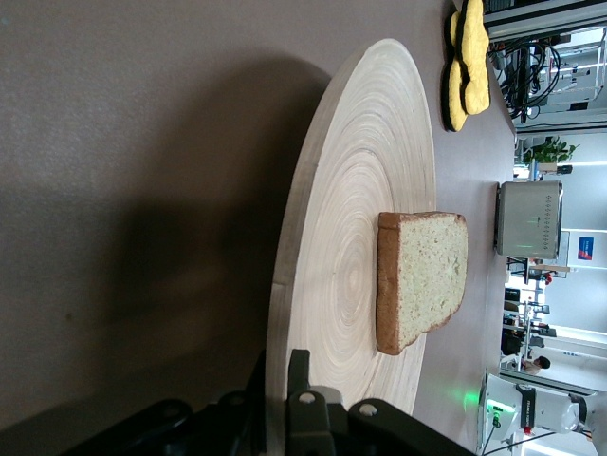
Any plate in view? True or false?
True
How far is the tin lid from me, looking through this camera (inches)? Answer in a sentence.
No tin lid in view, so I can't say.
